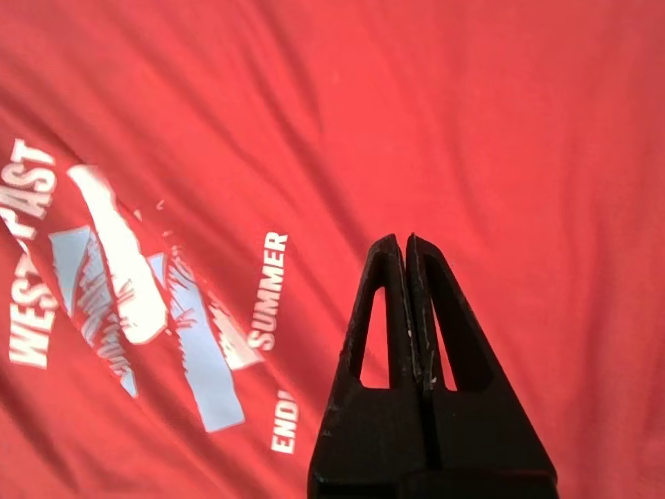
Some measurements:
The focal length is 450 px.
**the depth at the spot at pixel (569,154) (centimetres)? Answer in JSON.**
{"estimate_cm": 19.1}

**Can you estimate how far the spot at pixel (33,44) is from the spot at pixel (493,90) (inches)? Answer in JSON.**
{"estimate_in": 8.7}

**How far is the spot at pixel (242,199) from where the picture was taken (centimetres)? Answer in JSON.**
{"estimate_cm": 22.1}

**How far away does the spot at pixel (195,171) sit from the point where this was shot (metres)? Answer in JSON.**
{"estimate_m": 0.224}

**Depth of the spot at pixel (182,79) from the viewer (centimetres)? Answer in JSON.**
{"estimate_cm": 21.5}

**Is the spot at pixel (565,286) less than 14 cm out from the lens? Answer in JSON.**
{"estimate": false}

